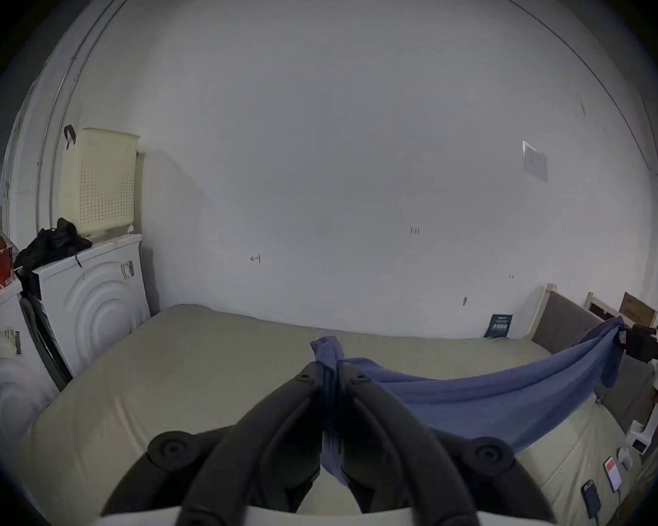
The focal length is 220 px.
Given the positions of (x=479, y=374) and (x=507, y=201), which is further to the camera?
(x=507, y=201)

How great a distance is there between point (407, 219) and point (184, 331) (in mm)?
998

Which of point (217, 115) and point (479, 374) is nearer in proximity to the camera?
point (479, 374)

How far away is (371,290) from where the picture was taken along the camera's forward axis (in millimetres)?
890

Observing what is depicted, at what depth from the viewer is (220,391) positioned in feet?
1.573

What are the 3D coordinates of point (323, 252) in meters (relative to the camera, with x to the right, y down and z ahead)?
(-0.022, -0.040, 0.859)

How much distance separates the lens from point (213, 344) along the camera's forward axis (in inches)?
26.73

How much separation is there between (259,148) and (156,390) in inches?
35.83

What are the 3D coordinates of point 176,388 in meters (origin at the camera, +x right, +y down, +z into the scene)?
(-0.436, 0.348, 0.441)

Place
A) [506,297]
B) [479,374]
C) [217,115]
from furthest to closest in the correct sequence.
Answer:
[506,297] > [217,115] > [479,374]

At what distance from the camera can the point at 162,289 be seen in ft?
3.095

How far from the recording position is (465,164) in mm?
737

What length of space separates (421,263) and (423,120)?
603mm

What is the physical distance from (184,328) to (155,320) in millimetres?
165

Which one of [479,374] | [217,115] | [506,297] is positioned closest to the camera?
[479,374]

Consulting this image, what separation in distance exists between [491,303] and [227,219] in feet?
4.329

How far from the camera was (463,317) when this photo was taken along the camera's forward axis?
911mm

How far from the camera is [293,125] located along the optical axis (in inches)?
28.84

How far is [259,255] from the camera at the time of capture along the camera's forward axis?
2.865 ft

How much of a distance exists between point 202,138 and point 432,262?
1143 millimetres

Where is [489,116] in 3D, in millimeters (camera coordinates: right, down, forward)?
(729, -690, 661)

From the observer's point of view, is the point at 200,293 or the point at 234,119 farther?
the point at 200,293

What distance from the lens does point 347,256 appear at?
85.9 centimetres
